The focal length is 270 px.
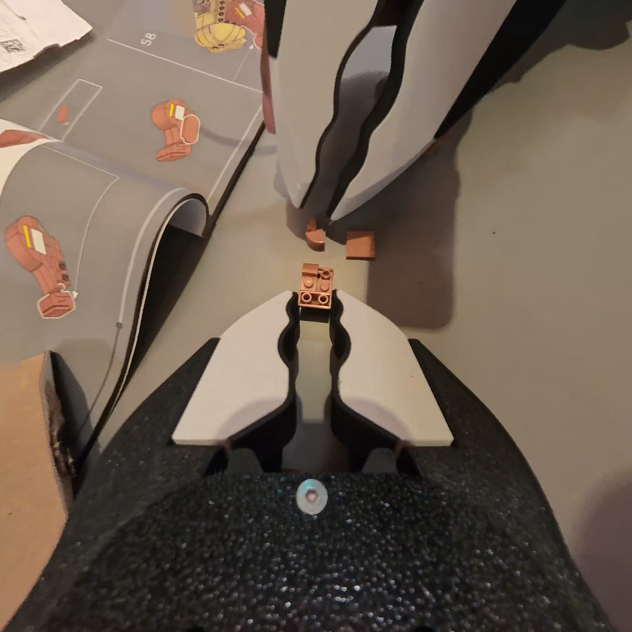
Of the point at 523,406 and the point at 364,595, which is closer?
the point at 364,595

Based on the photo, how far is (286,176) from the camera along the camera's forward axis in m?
0.123

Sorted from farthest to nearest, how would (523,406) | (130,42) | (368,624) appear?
(130,42)
(523,406)
(368,624)

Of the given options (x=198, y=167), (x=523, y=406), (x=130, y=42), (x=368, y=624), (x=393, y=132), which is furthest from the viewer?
(x=130, y=42)

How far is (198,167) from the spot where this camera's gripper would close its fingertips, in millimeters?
105

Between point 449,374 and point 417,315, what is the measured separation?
2.73 inches

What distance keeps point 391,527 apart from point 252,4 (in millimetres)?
291

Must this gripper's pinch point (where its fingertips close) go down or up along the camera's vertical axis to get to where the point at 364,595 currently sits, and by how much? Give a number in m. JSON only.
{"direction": "down", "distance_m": 0.051}

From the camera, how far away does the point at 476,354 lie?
14.1cm

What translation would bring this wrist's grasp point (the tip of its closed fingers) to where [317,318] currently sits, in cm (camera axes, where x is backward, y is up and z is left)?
(-0.2, -1.2, -0.1)

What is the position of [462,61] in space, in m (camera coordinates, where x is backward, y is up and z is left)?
(-0.089, 0.086, -0.049)

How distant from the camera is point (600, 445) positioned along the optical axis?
13.2 centimetres

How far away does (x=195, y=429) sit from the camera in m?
0.064

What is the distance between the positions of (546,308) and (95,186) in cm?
23.5

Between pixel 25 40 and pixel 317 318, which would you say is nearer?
pixel 317 318

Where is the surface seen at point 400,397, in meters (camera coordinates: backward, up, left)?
(-0.073, -0.022, -0.023)

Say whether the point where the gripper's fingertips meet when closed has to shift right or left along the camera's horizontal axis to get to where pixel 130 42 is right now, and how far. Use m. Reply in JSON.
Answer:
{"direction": "left", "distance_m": 0.124}

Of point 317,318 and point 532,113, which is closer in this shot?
point 317,318

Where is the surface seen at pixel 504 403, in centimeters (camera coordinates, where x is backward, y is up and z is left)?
(-13.6, -4.5, -9.7)

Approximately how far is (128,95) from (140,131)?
1.15 inches

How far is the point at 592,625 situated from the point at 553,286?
0.155m

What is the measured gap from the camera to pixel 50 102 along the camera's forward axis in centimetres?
16.8

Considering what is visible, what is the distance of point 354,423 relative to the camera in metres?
0.067

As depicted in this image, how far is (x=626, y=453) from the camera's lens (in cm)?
13.1

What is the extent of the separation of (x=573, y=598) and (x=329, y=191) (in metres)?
0.171

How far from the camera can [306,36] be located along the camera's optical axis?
0.085m

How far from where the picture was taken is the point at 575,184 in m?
0.159
